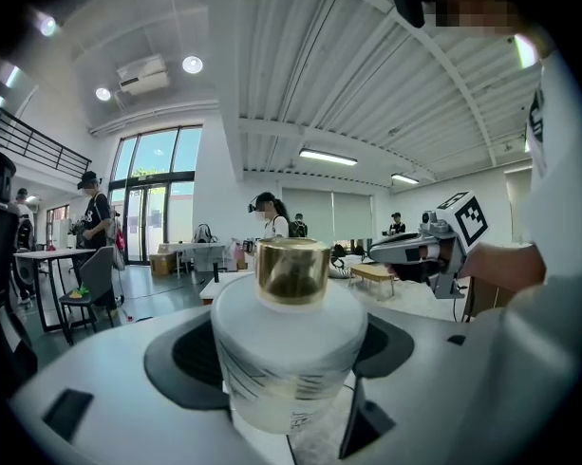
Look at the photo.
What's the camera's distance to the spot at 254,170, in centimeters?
353.4 cm.

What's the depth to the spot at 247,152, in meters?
2.657 m.

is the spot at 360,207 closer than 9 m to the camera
Yes.

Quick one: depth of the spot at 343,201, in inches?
173.1 in.

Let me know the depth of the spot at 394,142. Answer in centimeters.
211.2 cm.

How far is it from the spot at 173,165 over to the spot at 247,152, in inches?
101.3 in.

